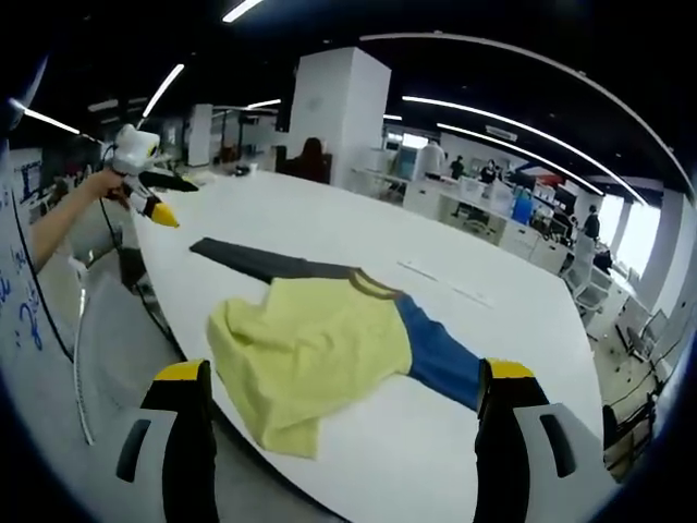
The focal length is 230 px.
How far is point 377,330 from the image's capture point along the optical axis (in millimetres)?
409

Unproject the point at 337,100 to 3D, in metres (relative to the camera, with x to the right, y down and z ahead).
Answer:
(-0.096, -2.149, 2.512)

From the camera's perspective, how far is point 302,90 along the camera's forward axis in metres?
2.71

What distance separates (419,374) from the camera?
0.33 metres

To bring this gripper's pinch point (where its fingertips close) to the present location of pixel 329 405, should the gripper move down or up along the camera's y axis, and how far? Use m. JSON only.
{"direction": "down", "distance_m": 0.136}

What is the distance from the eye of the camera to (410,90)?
154.51 inches

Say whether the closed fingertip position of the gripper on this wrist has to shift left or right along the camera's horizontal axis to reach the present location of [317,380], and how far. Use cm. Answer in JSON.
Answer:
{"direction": "left", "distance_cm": 5.0}

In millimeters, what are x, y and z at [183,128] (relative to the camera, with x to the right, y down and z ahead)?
(-4498, -3773, 4443)

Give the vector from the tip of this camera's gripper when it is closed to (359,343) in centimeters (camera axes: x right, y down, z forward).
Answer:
(1.5, 8.2, 24.6)

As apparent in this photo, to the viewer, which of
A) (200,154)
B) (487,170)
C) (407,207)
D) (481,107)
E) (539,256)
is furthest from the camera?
(200,154)

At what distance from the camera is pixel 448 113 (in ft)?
15.66

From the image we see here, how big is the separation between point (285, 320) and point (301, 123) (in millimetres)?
3403

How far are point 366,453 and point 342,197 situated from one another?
3.898ft

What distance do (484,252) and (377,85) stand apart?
10.504ft

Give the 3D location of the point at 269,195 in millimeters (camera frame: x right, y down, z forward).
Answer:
(-384, -346, 1109)

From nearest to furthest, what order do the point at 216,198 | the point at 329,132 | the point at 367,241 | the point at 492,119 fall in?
1. the point at 367,241
2. the point at 216,198
3. the point at 329,132
4. the point at 492,119

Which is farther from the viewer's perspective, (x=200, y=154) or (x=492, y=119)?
(x=200, y=154)

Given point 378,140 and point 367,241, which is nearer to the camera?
point 367,241

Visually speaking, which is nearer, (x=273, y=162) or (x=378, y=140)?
(x=378, y=140)

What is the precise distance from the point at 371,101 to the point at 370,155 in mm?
1038

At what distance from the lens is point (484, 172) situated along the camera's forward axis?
4749mm

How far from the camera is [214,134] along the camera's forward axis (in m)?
5.19

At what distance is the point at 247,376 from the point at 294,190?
1144 mm

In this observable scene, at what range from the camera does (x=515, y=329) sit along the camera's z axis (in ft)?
1.46

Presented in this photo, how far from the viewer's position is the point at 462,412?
0.26 m

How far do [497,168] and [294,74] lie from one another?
17.678ft

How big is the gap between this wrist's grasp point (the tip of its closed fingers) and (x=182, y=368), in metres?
0.10
